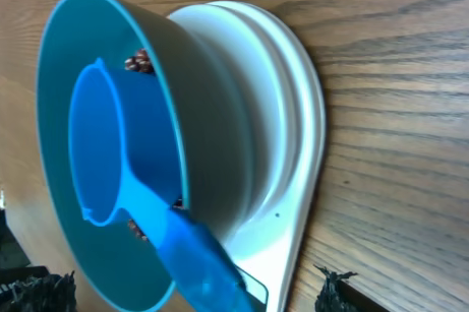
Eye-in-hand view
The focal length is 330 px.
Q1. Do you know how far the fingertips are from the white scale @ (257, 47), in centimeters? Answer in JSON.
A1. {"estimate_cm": 12.2}

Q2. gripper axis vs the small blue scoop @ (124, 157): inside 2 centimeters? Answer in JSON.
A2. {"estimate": false}

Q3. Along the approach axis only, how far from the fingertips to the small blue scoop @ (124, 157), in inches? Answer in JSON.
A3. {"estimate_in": 2.3}

